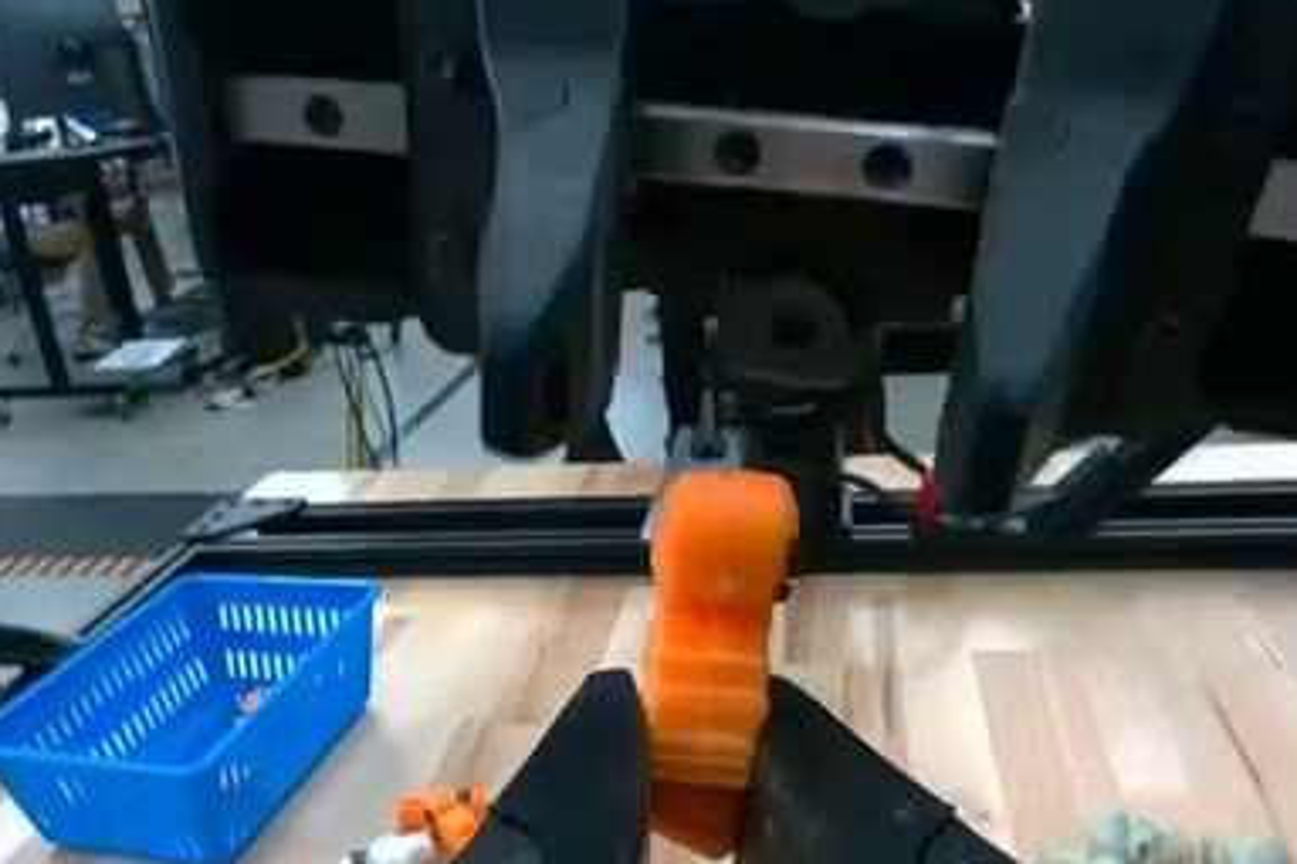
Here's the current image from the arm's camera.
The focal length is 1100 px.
I'm curious how wide the blue basket is. Use cm.
Answer:
About 16.9 cm
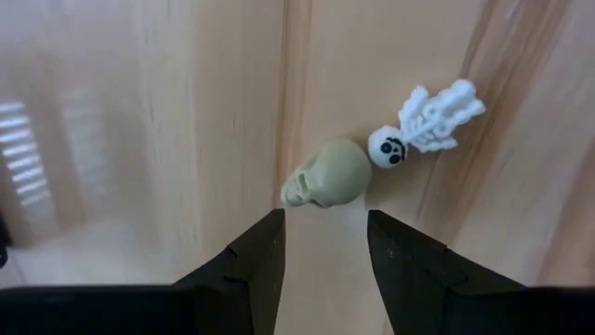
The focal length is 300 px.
I'm curious how wide the small beige-grey skull is. Use cm.
Answer:
About 1.9 cm
